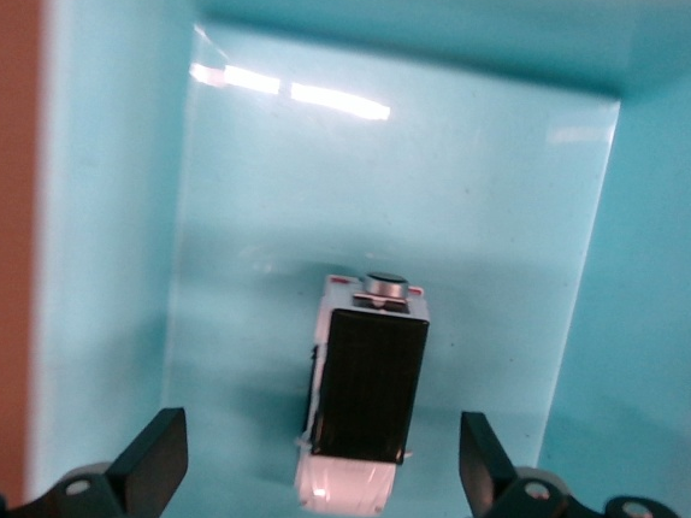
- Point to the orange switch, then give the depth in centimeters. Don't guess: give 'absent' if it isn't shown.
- absent
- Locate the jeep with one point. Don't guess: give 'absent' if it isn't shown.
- (365, 392)
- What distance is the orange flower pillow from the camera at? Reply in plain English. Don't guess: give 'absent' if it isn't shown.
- absent
